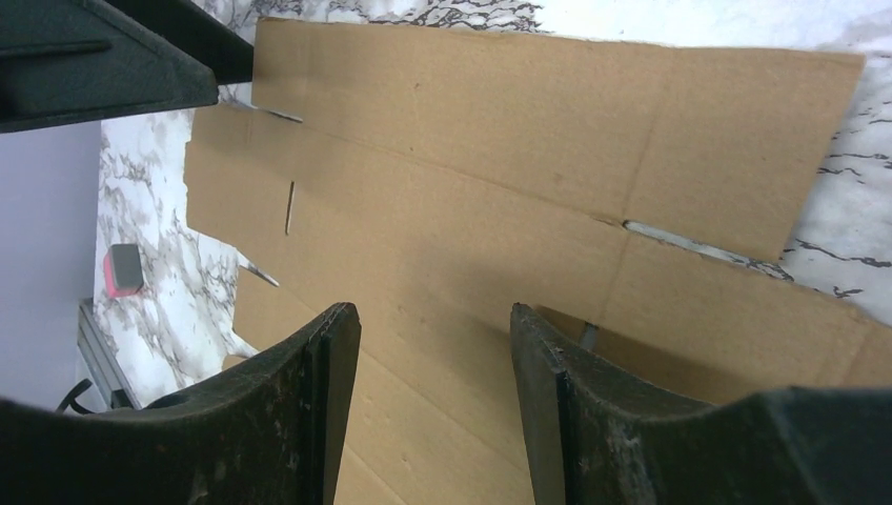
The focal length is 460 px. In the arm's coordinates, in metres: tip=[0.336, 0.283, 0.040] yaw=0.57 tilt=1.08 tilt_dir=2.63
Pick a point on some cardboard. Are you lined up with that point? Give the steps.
Cardboard: at (472, 160)
Spot straight below the gripper: (478, 307)
Error right in the picture ≈ 0.000 m
Error up in the picture ≈ 0.054 m
Picture right, in the arm's axes = (cos(yaw), sin(yaw)) = (cos(0.57), sin(0.57)) = (0.842, 0.540)
Picture up, in the arm's axes = (-sin(yaw), cos(yaw)) = (-0.540, 0.842)
Move = error right × picture right + error up × picture up = 0.000 × (0.842, 0.540) + 0.054 × (-0.540, 0.842) = (-0.029, 0.045) m
Goal = tip + move = (0.336, 0.283) + (-0.029, 0.045) = (0.307, 0.328) m
Distance to move = √((-0.029)² + 0.045²) = 0.054 m
Lined up (within 0.02 m)? 0.054 ≥ 0.02, so no
